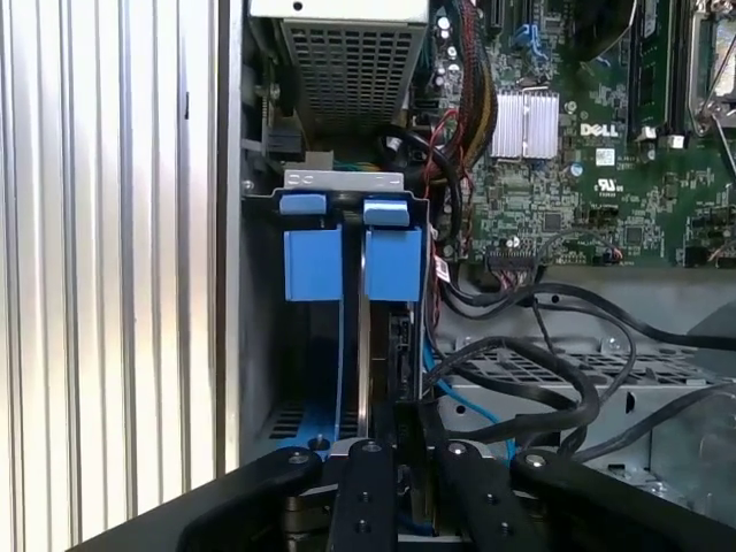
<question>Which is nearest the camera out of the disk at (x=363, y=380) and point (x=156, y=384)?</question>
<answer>disk at (x=363, y=380)</answer>
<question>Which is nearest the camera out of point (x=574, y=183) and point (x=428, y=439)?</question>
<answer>point (x=428, y=439)</answer>
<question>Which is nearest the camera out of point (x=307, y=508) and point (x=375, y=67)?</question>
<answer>point (x=307, y=508)</answer>
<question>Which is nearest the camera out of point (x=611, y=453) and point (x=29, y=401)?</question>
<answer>point (x=611, y=453)</answer>
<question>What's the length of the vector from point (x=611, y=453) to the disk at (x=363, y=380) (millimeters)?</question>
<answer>149</answer>
